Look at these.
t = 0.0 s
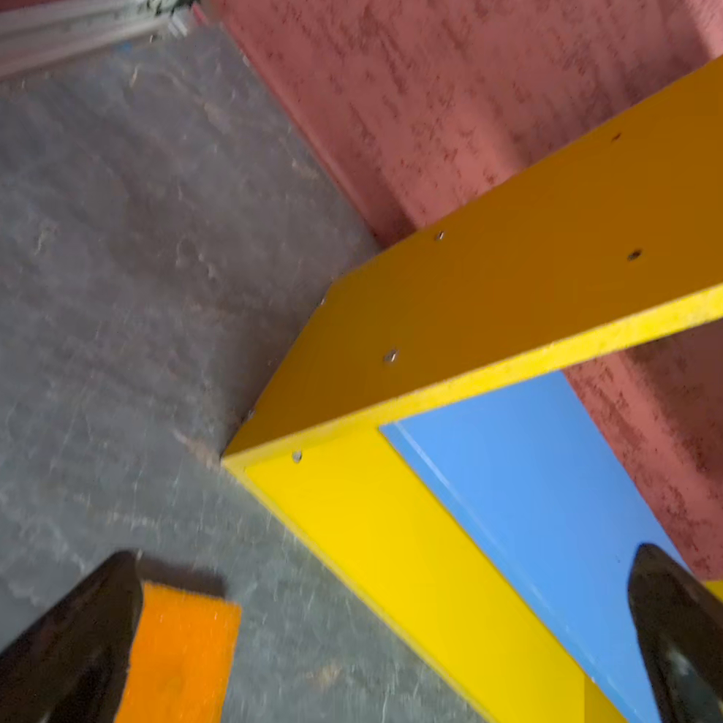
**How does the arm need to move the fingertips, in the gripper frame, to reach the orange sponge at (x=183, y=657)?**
Left by 10.4 centimetres, down by 18.2 centimetres, forward by 8.4 centimetres.

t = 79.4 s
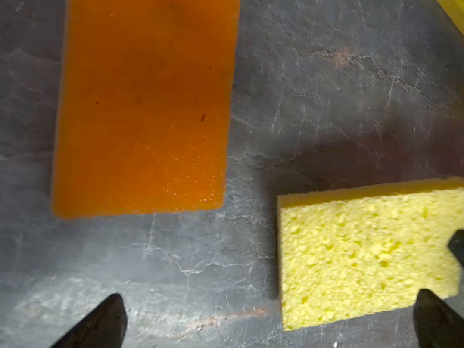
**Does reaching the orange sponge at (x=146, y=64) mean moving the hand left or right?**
Left.

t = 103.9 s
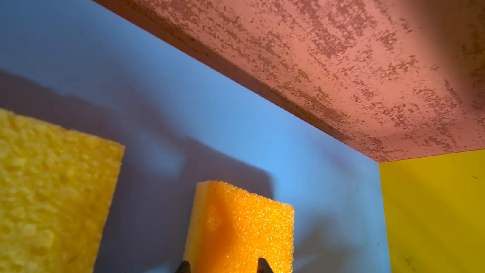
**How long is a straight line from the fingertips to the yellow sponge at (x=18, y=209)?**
~8.1 centimetres.

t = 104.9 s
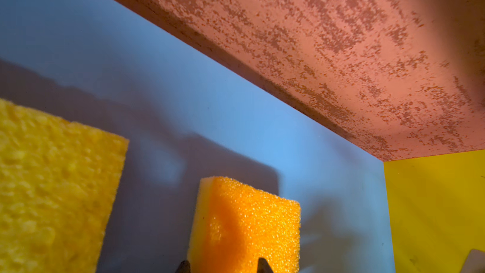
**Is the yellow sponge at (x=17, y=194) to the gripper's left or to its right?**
Left.

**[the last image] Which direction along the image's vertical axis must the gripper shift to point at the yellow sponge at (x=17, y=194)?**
Up.

